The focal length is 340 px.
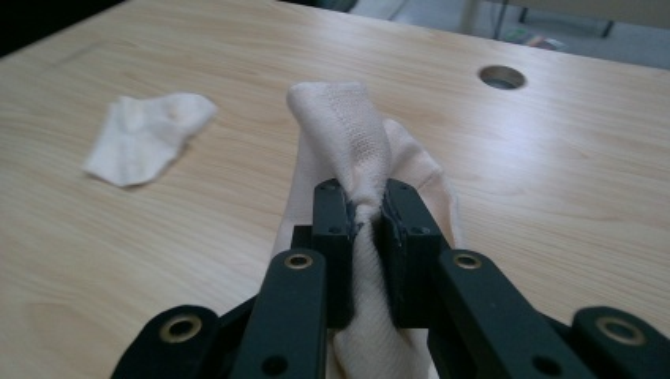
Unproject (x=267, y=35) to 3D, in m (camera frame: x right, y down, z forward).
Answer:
(-0.084, -0.199, 0.439)

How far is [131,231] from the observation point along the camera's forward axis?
0.244m

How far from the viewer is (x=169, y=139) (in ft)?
0.958

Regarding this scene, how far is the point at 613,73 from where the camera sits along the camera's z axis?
0.363 m

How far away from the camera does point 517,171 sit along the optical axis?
0.273m

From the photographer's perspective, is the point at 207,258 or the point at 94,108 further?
the point at 94,108

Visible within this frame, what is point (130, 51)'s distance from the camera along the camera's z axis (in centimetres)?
41.9

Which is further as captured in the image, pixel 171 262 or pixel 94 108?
pixel 94 108

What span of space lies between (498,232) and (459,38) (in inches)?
11.36

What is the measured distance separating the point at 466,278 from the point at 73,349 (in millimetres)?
226

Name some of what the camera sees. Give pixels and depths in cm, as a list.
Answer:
- cream sock (348, 125): 10.7 cm

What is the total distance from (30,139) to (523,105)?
18.30 inches

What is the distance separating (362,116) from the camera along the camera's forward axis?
0.111m

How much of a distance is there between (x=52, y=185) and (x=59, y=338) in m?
0.138

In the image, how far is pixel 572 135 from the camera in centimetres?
30.0

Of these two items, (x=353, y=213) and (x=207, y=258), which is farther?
(x=207, y=258)

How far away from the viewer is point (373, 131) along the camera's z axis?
11.1 centimetres

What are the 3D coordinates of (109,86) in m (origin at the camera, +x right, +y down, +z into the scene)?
(-0.243, -0.113, 0.369)
